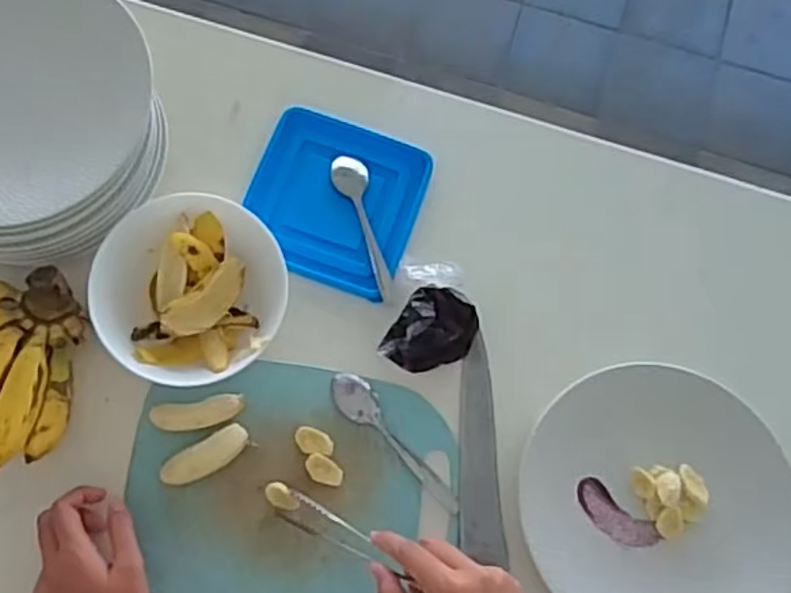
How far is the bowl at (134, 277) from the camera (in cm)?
58.7
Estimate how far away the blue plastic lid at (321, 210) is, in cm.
63.4
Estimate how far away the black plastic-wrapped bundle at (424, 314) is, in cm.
59.0
